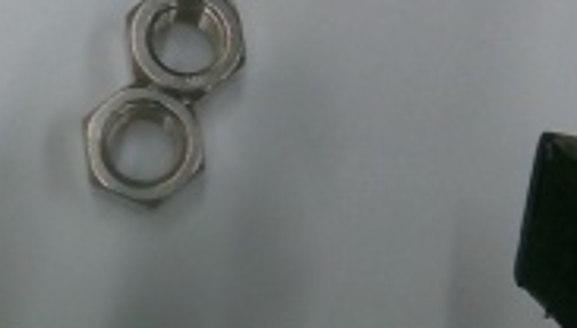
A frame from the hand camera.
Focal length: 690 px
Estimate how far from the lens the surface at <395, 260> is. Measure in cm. 14cm
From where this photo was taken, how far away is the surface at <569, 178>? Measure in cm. 9cm
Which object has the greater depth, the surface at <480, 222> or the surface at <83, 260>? the surface at <480, 222>
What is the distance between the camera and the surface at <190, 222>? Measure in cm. 13cm
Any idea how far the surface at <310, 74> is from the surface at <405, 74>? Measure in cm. 2cm
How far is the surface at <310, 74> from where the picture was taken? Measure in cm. 14cm
